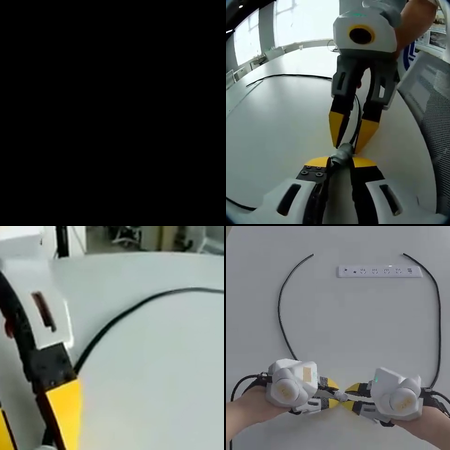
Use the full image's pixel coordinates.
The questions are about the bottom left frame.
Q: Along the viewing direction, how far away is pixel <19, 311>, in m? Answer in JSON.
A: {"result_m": 0.129}
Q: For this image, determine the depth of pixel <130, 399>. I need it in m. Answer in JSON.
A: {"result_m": 0.184}
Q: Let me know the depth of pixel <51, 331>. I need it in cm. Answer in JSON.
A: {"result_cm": 13.5}
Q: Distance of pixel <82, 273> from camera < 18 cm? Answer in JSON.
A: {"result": false}
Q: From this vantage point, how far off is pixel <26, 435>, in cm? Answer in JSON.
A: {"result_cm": 14.2}
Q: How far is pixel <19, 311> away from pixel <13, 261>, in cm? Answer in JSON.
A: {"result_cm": 3.3}
